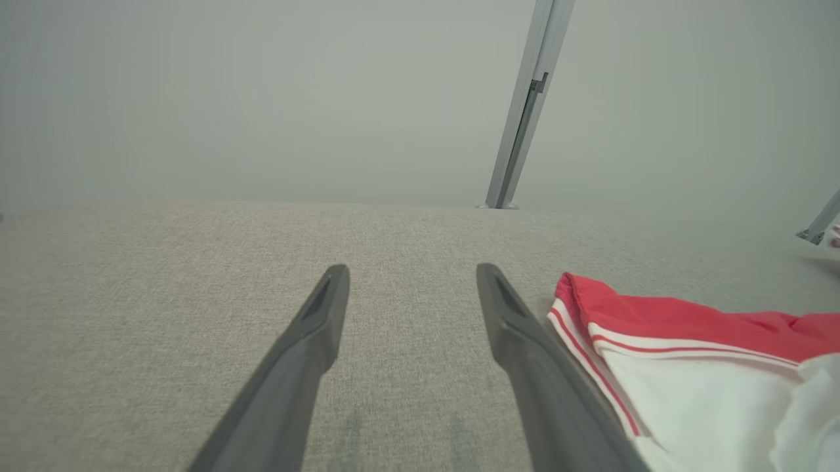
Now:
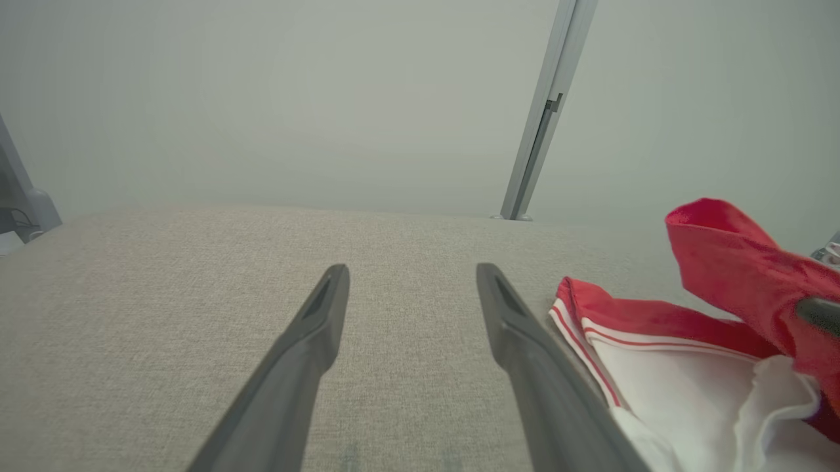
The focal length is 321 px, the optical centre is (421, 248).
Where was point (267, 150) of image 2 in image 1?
[229, 139]
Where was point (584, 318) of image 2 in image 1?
[590, 322]
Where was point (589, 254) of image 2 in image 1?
[584, 244]
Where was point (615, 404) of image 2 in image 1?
[633, 430]
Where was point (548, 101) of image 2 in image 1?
[533, 81]
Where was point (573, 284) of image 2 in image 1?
[575, 281]
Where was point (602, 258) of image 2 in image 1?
[599, 248]
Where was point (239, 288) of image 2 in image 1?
[172, 300]
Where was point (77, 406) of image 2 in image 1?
out of view
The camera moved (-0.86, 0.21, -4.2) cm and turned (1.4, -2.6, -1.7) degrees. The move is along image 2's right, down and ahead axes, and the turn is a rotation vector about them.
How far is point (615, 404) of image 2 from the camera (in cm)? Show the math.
In image 1: (633, 430)
Lens distortion: small
Without the rotation = (633, 430) rotated by (-1.4, 2.6, 1.7) degrees = (652, 453)
Shift in y = 453 - 404 = 49 px
Pixels from centre = 453 - 248 = 205 px
Depth = (focal length * move down - pixels from centre * move ahead) / shift = (321 * 0.21 - 205 * (-4.2)) / 49 = (67.41 - (-861)) / 49 = 928.41 / 49 = 18.9 cm
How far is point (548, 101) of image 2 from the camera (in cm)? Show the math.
In image 1: (533, 81)
Lens distortion: small
Without the rotation = (533, 81) rotated by (-1.4, 2.6, 1.7) degrees = (553, 92)
Shift in y = 92 - 101 = -9 px, too small to triangulate
Estimated depth ≈ 64.5 cm
